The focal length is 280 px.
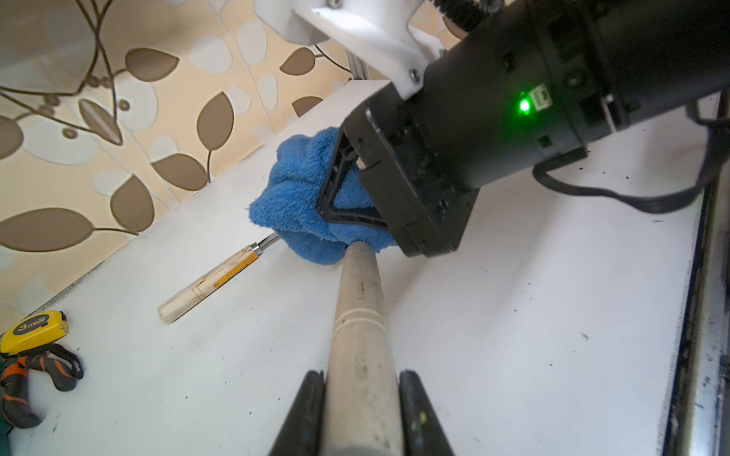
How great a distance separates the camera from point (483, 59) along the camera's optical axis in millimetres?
112

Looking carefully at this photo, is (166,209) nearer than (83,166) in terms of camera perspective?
No

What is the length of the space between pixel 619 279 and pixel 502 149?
8.19 inches

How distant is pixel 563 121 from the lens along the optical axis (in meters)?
0.109

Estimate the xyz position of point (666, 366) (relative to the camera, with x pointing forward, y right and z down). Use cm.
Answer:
(19.5, 20.6, 8.8)

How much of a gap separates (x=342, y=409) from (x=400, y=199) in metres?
0.079

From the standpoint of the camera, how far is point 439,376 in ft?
0.748

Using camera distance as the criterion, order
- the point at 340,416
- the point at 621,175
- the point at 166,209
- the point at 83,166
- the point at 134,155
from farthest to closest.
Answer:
the point at 166,209 > the point at 134,155 > the point at 83,166 > the point at 621,175 > the point at 340,416

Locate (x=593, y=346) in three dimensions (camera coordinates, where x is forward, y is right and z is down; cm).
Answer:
(21.3, 17.1, 8.3)

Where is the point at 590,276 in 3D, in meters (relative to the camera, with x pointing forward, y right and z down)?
(0.247, 0.197, 0.040)

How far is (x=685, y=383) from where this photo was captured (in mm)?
186

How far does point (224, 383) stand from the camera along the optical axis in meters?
0.276

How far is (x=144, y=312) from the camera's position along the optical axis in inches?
14.90

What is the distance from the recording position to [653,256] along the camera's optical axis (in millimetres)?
245

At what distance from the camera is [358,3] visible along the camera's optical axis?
0.411ft

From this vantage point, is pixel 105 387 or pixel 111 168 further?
pixel 111 168

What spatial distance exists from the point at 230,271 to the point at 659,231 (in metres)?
0.462

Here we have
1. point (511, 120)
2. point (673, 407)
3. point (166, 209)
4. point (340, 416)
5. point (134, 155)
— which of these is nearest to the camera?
point (340, 416)

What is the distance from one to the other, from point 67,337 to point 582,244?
641 millimetres

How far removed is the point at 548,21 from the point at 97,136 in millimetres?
642

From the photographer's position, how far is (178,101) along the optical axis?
54.2 centimetres

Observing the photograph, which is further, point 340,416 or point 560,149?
point 560,149

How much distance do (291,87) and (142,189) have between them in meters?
0.394
